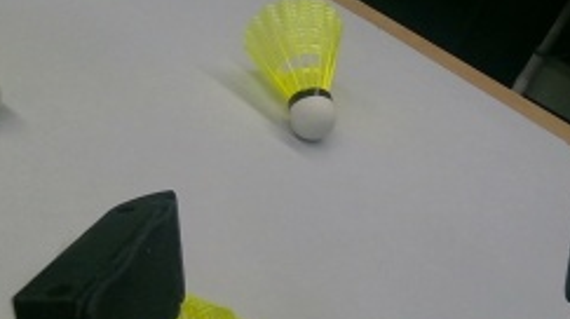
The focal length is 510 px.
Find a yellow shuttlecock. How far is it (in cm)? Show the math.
Pixel: (294, 29)
Edge pixels: (256, 63), (333, 70)
Span in the image = √((333 - 256)² + (70 - 63)²) = 77 px
Physical span ≈ 4.8 cm
Depth = focal length × physical span / span in the image = 510 × 4.8 / 77 = 31.8 cm
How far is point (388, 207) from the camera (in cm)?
27.9
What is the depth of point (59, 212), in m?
0.204
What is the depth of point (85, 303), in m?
0.061
